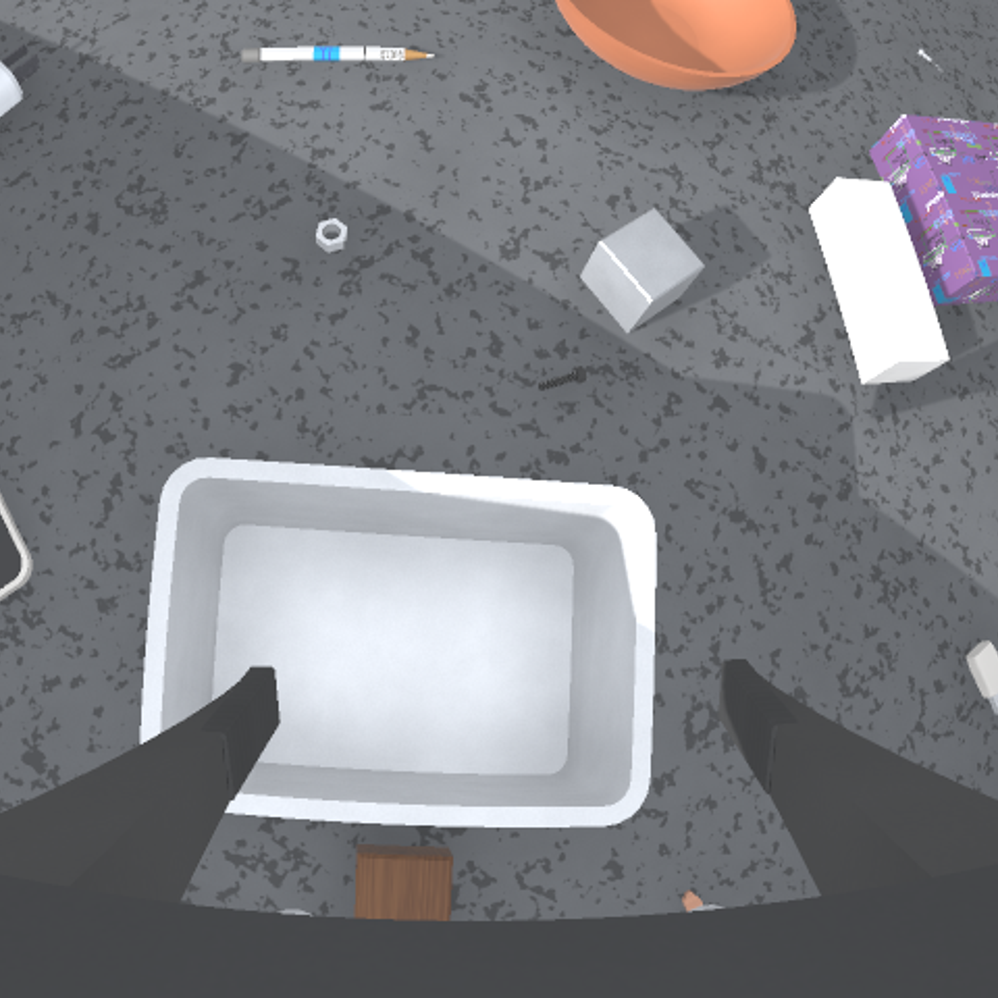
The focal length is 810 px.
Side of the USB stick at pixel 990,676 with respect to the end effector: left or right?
right

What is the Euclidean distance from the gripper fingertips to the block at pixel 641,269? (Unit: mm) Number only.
230

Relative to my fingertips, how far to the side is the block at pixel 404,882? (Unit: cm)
3.3 left

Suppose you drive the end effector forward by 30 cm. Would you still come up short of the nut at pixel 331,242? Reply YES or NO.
NO

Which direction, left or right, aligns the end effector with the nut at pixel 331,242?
left

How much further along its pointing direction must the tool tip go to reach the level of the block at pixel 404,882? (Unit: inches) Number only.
4.2

